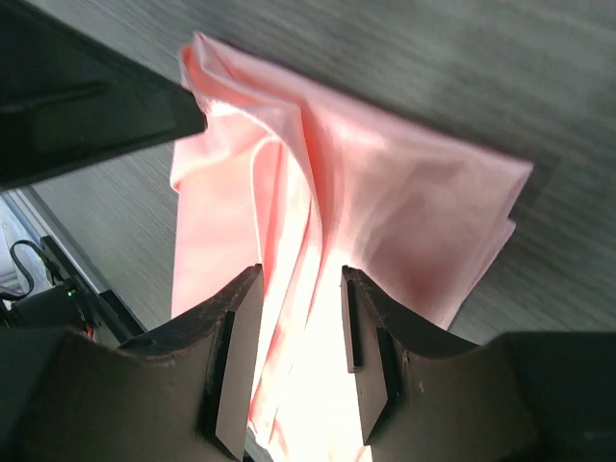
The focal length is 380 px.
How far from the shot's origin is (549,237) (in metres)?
0.11

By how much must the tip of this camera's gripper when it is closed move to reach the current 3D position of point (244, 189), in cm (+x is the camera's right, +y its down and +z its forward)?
(-2.9, -3.8, 3.5)

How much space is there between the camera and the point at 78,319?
1.377ft

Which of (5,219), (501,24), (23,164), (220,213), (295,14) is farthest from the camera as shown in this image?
(5,219)

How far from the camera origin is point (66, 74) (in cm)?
12.3

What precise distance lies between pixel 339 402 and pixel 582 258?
135mm

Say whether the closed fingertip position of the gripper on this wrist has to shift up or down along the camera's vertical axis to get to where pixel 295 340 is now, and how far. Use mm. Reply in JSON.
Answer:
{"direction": "down", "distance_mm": 40}

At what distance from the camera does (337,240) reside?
15.8cm

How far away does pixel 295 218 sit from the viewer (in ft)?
0.55

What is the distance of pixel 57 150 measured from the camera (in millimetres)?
128

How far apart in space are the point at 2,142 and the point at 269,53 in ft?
0.33

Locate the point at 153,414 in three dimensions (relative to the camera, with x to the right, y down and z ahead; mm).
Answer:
(-23, 27, 55)

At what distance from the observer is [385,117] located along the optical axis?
0.429ft

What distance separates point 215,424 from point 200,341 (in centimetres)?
1.8

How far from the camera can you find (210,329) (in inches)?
3.26

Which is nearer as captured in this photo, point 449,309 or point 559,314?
point 559,314

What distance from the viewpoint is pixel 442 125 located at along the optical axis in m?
0.12

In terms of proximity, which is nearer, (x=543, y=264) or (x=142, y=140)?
(x=543, y=264)

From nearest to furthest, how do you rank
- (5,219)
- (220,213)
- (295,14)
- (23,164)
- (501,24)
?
(501,24)
(23,164)
(295,14)
(220,213)
(5,219)

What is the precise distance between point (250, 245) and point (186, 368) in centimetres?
14.0

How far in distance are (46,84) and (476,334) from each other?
17.0cm

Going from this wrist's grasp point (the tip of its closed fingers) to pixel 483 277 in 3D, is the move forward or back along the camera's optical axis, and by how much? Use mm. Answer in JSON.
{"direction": "back", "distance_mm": 21}

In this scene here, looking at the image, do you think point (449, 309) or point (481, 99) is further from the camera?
point (449, 309)

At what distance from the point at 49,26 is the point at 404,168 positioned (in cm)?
12.2

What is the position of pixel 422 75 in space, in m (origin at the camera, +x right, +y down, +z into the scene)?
(0.036, -0.050, 0.120)

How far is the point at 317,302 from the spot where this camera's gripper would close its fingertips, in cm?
3.6

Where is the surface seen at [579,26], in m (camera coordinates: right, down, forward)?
(0.067, -0.050, 0.092)
